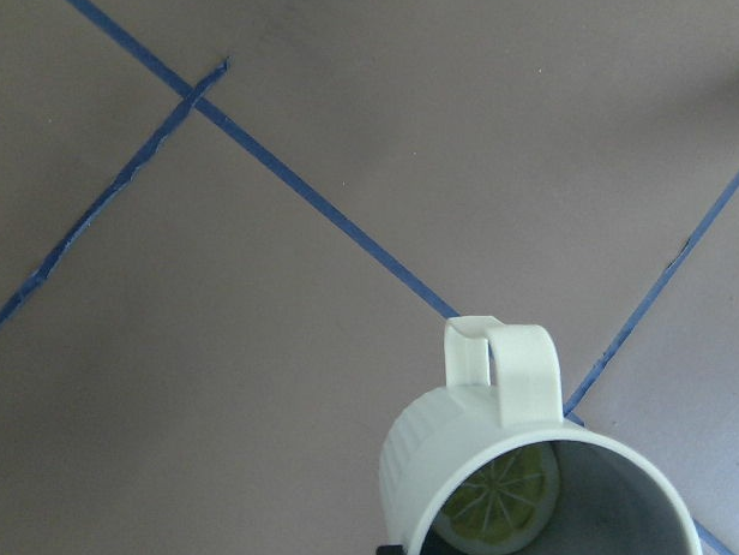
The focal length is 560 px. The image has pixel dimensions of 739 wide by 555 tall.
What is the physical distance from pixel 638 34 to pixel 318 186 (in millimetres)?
303

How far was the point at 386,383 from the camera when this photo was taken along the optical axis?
0.45 m

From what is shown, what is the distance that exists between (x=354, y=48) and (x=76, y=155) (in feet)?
0.69

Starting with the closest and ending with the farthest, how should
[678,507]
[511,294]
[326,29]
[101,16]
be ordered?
[678,507]
[101,16]
[326,29]
[511,294]

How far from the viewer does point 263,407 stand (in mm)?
428

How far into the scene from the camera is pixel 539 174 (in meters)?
0.46

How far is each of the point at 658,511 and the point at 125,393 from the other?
13.78 inches

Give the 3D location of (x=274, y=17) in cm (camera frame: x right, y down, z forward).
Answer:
(-6.8, -18.5, 39.9)

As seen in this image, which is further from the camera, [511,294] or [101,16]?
[511,294]

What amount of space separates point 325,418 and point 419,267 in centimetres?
14.1

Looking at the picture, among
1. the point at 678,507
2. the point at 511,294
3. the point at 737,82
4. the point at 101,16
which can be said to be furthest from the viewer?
the point at 737,82

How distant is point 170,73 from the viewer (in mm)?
386

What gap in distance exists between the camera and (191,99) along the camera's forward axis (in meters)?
0.39

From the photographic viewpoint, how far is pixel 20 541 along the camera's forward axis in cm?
39.4

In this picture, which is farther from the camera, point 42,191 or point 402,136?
point 402,136

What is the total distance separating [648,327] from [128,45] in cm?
48.0

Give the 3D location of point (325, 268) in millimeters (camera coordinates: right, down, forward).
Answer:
(-34, -7, 428)

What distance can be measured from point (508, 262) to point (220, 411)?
0.26m

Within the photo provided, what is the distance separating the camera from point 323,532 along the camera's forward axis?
0.45m

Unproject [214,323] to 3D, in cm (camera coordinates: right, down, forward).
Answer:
(-11.5, 3.4, 41.2)

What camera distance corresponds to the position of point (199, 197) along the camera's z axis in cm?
40.0

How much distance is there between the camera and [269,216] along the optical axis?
41.3cm
